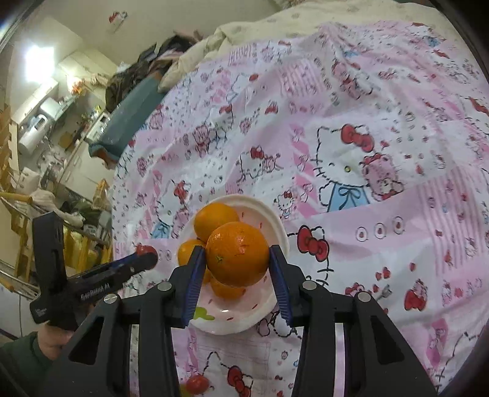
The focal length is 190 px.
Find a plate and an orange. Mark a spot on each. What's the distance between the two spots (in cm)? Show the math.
Plate: pixel (218, 316), depth ≈ 22.3 cm
Orange: pixel (237, 248), depth ≈ 10.6 cm
Offset across the image ≈ 13.0 cm
Depth offset = 22.3 - 10.6 = 11.7 cm
Total distance = √(offset across the image² + depth offset²) = √(13.0² + 11.7²) = 17.5 cm
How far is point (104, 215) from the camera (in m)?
1.68
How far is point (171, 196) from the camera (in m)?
0.38
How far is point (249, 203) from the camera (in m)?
0.26
